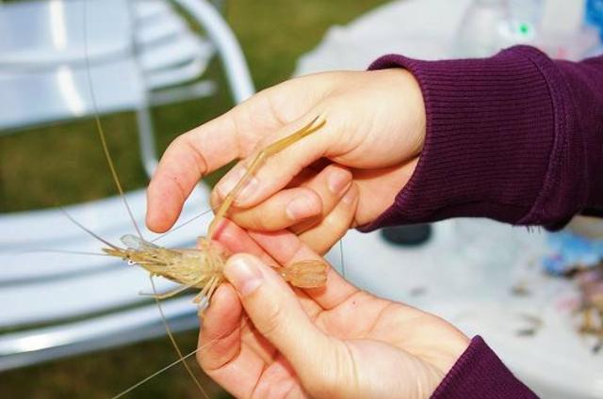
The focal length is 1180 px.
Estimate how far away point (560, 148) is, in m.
0.539
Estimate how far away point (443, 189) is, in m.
0.531
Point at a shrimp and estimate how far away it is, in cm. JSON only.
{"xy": [210, 252], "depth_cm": 51.7}
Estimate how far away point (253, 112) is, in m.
0.537
